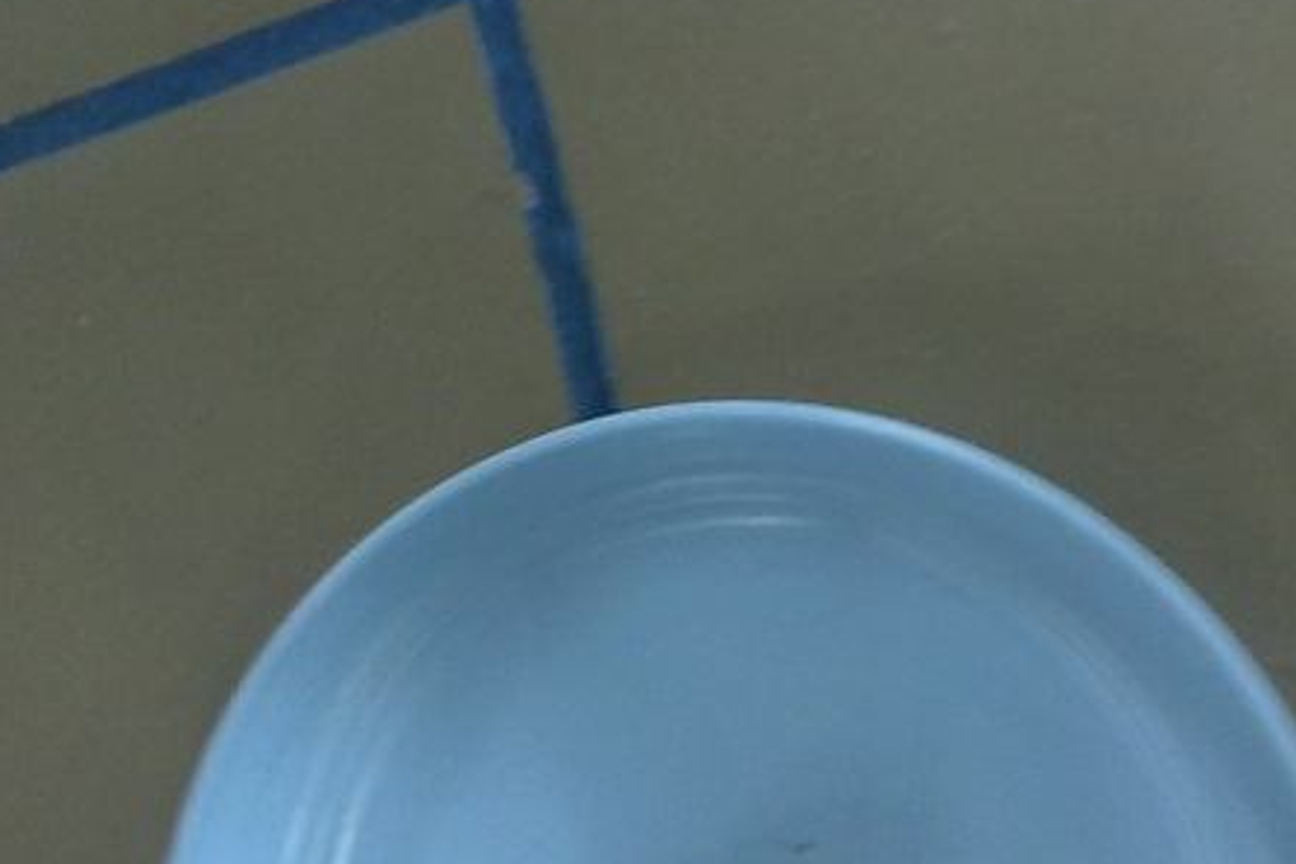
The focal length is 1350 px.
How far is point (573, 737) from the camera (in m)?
0.24
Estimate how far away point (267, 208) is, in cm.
26.5
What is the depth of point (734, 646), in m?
0.24
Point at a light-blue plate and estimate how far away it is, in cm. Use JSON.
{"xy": [763, 649], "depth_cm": 23.8}
